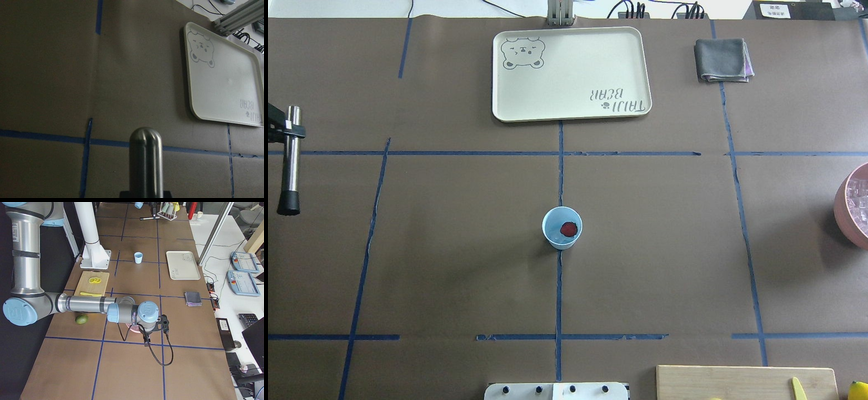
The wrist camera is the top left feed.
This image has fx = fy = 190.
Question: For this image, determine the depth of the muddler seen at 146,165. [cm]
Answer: 12.0 cm

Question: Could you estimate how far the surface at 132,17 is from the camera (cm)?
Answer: 42.3 cm

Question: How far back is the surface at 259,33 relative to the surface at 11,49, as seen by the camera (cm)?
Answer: 75.2 cm

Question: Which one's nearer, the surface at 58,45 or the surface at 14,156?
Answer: the surface at 14,156

